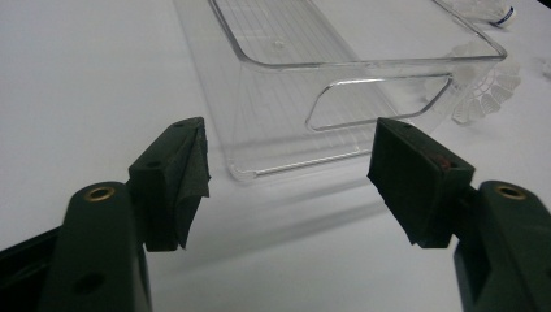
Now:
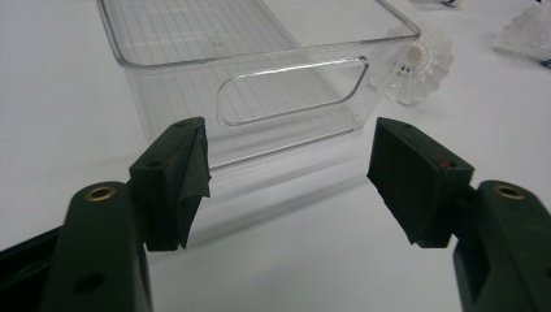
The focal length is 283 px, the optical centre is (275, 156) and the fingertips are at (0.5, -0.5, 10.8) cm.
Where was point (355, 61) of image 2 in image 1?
[439, 77]
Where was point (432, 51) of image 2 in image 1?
[492, 71]
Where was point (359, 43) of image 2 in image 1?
[450, 60]
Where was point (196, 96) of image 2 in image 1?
[297, 99]
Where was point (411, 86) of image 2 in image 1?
[465, 105]
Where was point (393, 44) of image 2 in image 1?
[479, 63]
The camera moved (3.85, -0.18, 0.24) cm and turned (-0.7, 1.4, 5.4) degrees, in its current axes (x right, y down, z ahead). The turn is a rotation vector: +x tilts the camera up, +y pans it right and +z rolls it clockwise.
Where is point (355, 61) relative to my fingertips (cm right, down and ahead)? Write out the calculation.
Same point in image 1: (439, 77)
Lens distortion: small
With the camera's turn undone = (439, 77) rotated by (0.7, -1.4, -5.4) degrees = (422, 60)
Shift in x = 422 − 355 = 67 px
Pixels from centre = 422 − 275 = 147 px
Depth = (focal length × move right − pixels from centre × move ahead) / shift = (283 × 3.85 − 147 × 0.24) / 67 = (1089.55 − 35.28) / 67 = 1054.27 / 67 = 15.7 cm
Right of the camera = (x − centre x) × depth / focal length = (355 − 275) × 15.7 / 283 = 4.4 cm
Down from the camera = (y − centre y) × depth / focal length = (61 − 156) × 15.7 / 283 = -5.3 cm
From the fingertips = (right, down, depth) − fingertips = (4.4, -5.3, 15.7) − (0.5, -0.5, 10.8) = (3.9, -4.8, 4.9) cm
Between the fingers? no
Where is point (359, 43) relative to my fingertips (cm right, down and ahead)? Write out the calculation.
Same point in image 1: (450, 60)
Lens distortion: small
With the camera's turn undone = (450, 60) rotated by (0.7, -1.4, -5.4) degrees = (432, 42)
Shift in x = 432 − 359 = 73 px
Pixels from centre = 432 − 275 = 157 px
Depth = (focal length × move right − pixels from centre × move ahead) / shift = (283 × 3.85 − 157 × 0.24) / 73 = (1089.55 − 37.68) / 73 = 1051.87 / 73 = 14.4 cm
Right of the camera = (x − centre x) × depth / focal length = (359 − 275) × 14.4 / 283 = 4.3 cm
Down from the camera = (y − centre y) × depth / focal length = (43 − 156) × 14.4 / 283 = -5.7 cm
From the fingertips = (right, down, depth) − fingertips = (4.3, -5.7, 14.4) − (0.5, -0.5, 10.8) = (3.8, -5.2, 3.6) cm
Between the fingers? no
